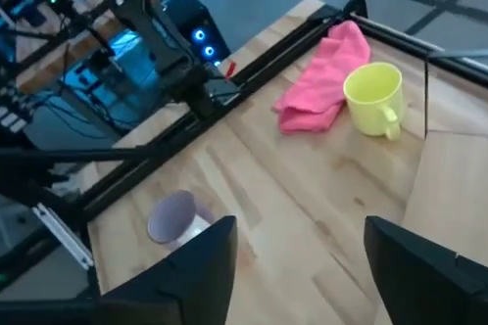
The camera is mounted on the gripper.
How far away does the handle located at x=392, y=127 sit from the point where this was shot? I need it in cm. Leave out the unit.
48.7

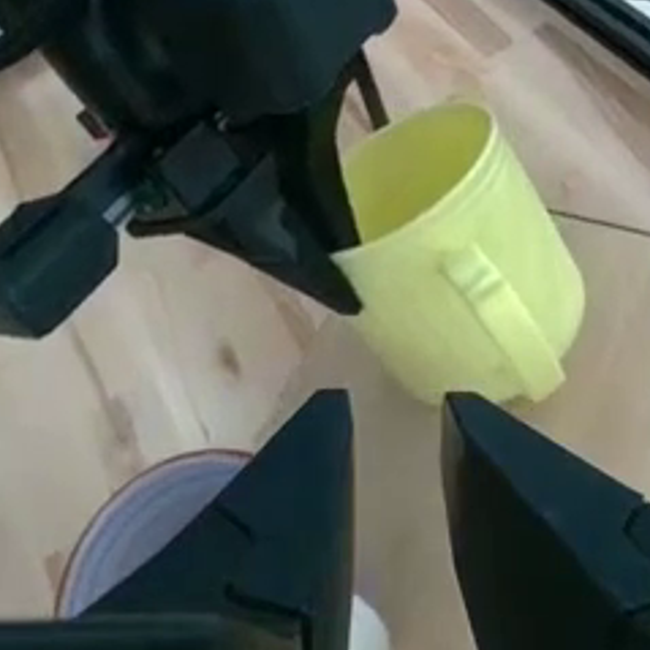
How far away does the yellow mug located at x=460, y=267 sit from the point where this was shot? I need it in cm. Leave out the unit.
28.4

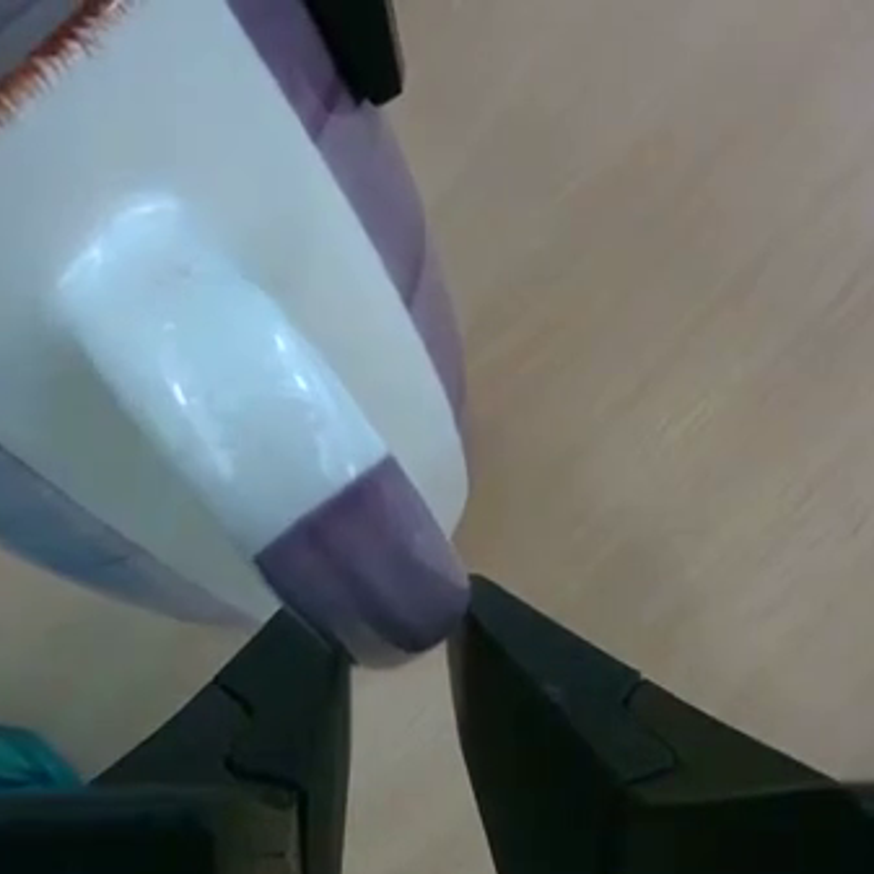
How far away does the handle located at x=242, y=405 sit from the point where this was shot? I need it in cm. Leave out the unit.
7.3

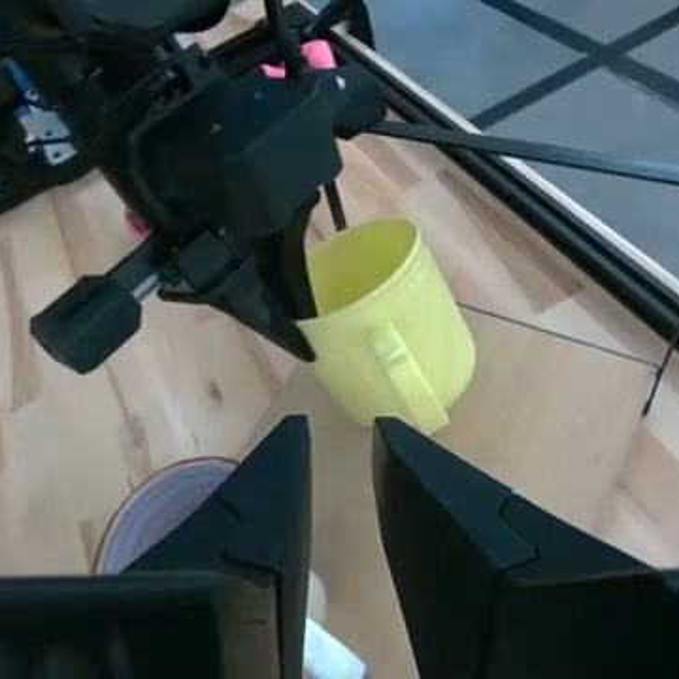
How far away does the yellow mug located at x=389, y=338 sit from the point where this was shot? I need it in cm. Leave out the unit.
28.5

